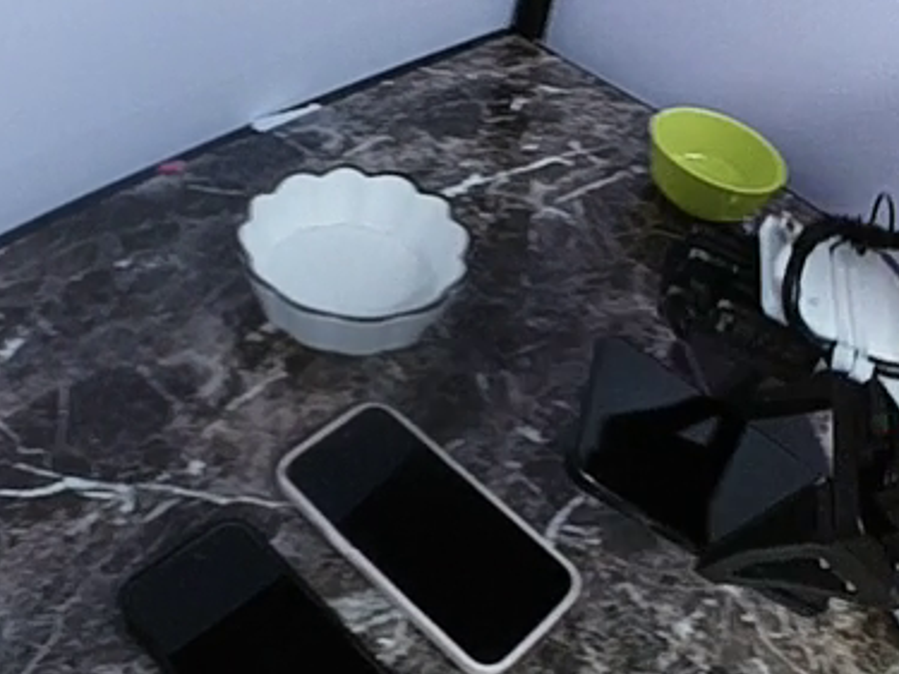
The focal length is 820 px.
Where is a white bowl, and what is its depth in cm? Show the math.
Pixel: (356, 253)
Edge pixels: (248, 261), (463, 261)
Size in pixels = 463 − 248 = 215 px
True size ≈ 12.9 cm
Depth = focal length × true size / size in pixels = 820 × 12.9 / 215 = 49.2 cm
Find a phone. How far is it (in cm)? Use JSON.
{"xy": [439, 545], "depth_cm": 38.3}
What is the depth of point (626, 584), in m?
0.385
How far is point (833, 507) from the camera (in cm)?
21.8
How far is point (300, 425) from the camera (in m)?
0.440
